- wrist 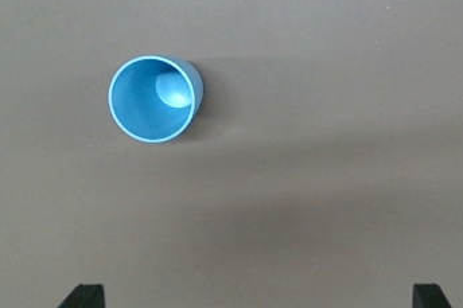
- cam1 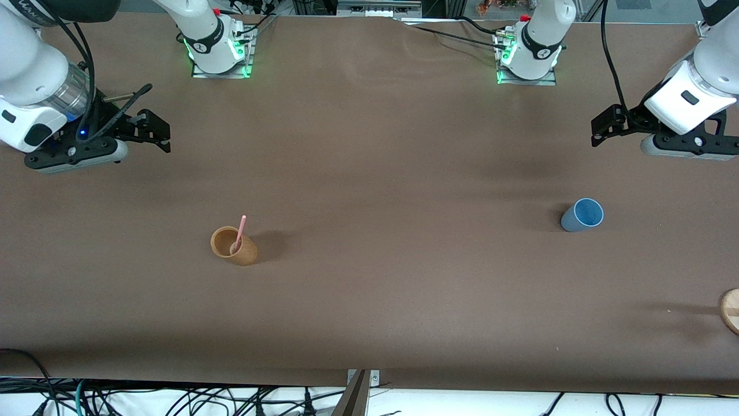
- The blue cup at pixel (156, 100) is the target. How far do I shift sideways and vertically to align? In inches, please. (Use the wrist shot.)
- Left 5.5 inches, up 1.0 inches.
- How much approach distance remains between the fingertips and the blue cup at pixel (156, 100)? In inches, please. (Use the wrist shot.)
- 15.9 inches.
